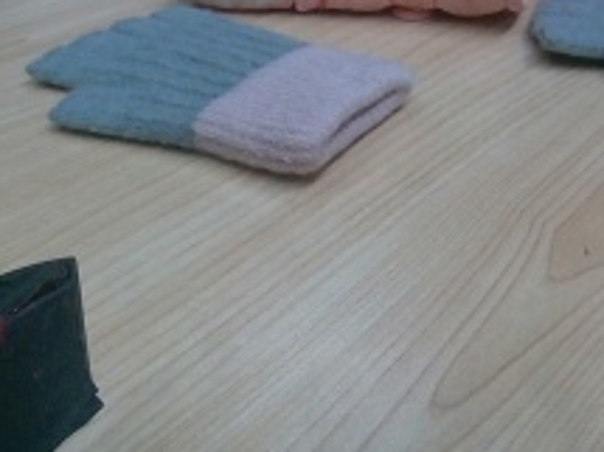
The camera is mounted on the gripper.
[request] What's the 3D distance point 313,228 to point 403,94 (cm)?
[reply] 8.8 centimeters
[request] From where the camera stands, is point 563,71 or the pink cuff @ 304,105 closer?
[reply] the pink cuff @ 304,105
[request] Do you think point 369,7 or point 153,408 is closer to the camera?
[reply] point 153,408
